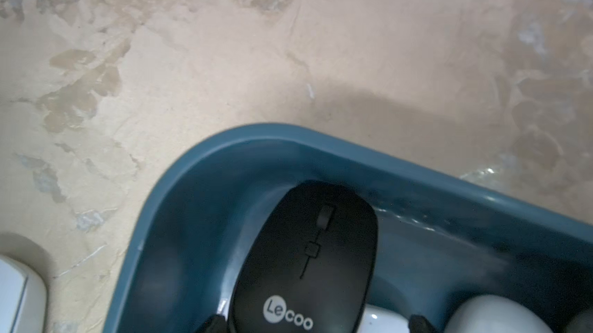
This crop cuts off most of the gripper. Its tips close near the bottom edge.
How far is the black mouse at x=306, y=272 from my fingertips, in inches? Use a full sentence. The black mouse at x=306, y=272 is located 0.9 inches from the end effector's fingertips.
